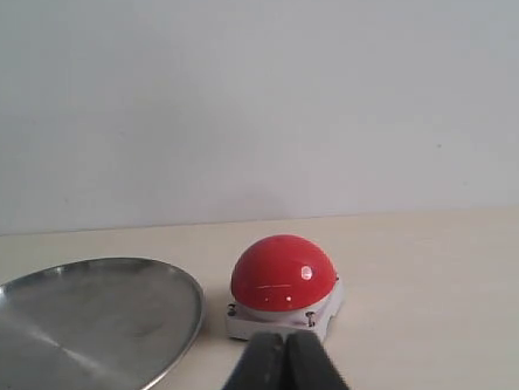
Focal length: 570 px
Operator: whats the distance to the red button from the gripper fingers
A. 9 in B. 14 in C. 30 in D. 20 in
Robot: B
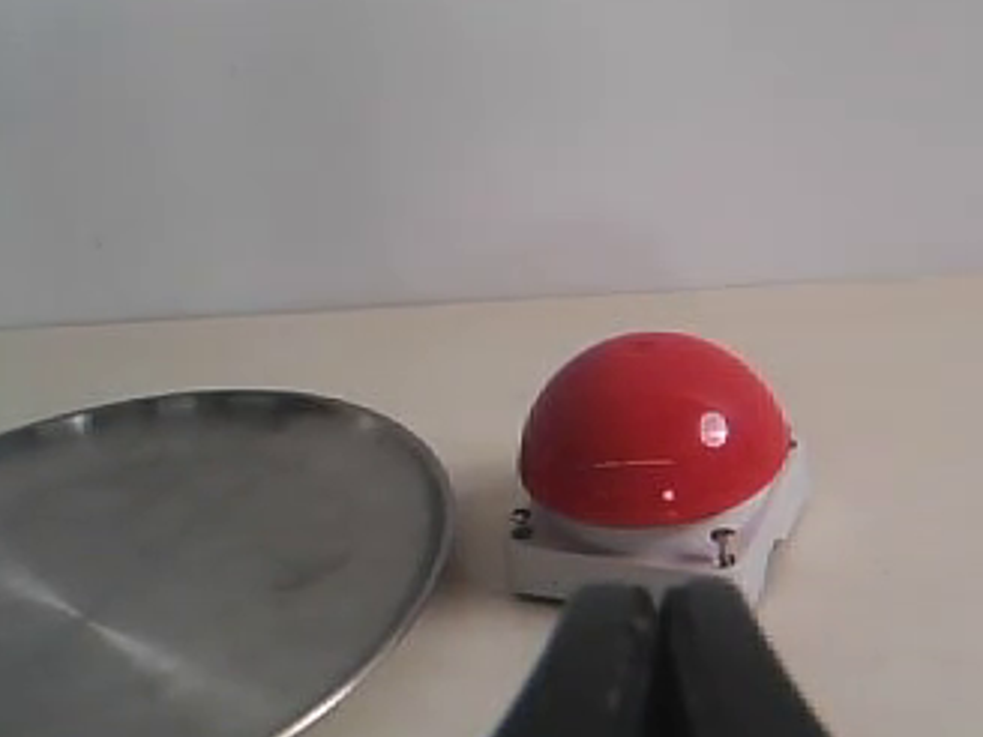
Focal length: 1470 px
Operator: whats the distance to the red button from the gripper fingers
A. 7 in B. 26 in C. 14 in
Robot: C
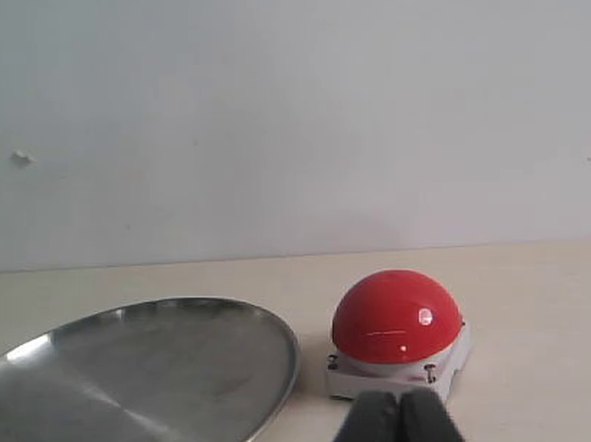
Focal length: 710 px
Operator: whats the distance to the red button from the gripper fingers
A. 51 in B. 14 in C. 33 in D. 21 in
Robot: B
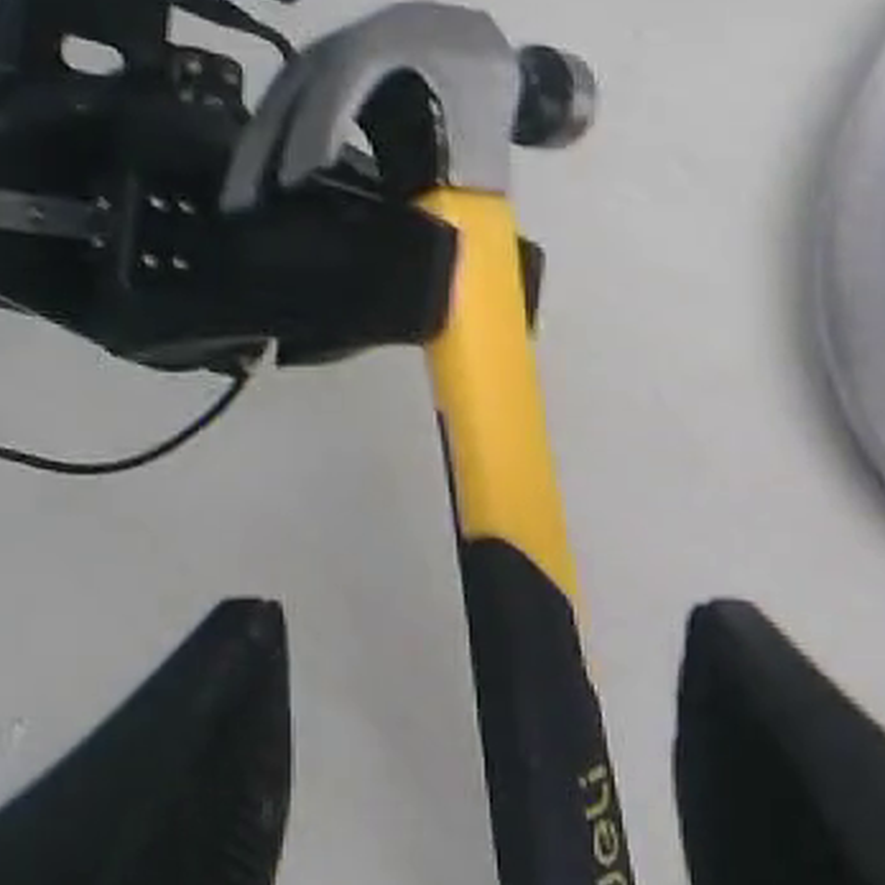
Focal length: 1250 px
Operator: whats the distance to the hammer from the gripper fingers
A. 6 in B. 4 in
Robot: A
